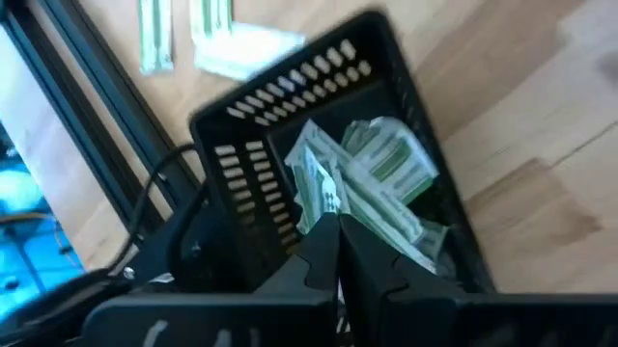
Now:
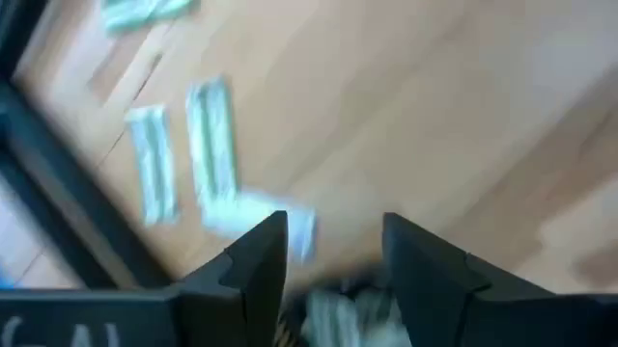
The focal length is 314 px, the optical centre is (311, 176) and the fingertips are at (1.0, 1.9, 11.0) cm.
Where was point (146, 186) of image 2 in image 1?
[145, 26]
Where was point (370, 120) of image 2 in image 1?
out of view
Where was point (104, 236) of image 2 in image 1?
[105, 95]
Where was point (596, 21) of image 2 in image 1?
out of view
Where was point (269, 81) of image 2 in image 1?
out of view
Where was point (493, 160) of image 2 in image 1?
out of view
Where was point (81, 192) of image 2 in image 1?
[83, 39]
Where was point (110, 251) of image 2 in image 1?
[110, 111]
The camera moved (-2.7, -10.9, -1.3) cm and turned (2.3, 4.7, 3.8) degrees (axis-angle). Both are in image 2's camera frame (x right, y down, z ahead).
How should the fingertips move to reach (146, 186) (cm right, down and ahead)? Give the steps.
Match in image 1: (145, 26)
Lens distortion: small
Corrected for the turn = (145, 26) rotated by (-2.3, -4.7, -3.8) degrees = (104, 47)
Shift in y = 47 - 186 = -139 px
Pixels from centre = 47 - 176 = -129 px
Depth = (focal length · move down - pixels from centre · move ahead) / shift = (314 · (-10.9) - (-129) · (-1.3)) / (-139) = (-3422.6 - 167.7) / (-139) = -3590.3 / (-139) = 25.8 cm
Right of the camera ≈ -13.7 cm
Down from the camera ≈ 0.9 cm
From the fingertips = (right, down, depth) - fingertips = (-13.7, 0.9, 25.8) - (1.0, 1.9, 11.0) = (-14.7, -1.0, 14.8) cm
Is that point where the fingertips would close? no
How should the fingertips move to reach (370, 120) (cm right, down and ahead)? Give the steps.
Match in image 1: out of view, so can't triangulate
Depth ≈ 19.6 cm
Right of the camera = (x - centre x) · depth / focal length = (370 - 311) · 19.6 / 314 = 3.7 cm
Down from the camera = (y - centre y) · depth / focal length = (120 - 176) · 19.6 / 314 = -3.5 cm
From the fingertips = (right, down, depth) - fingertips = (3.7, -3.5, 19.6) - (1.0, 1.9, 11.0) = (2.7, -5.4, 8.6) cm
Is that point where the fingertips would close? no
